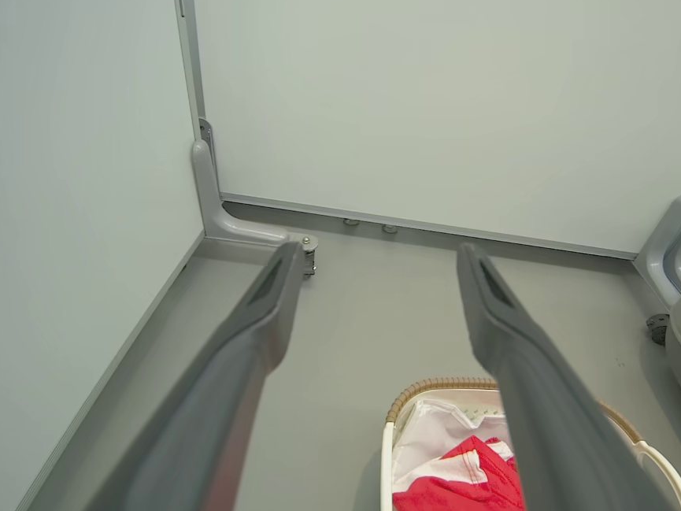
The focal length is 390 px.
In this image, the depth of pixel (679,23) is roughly 528 mm.
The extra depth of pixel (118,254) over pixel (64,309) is 77 mm.
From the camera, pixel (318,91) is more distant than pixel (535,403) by 603 mm.
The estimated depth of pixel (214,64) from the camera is 660 mm.
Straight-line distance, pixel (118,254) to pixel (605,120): 797 mm.
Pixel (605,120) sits 637 mm from the camera.
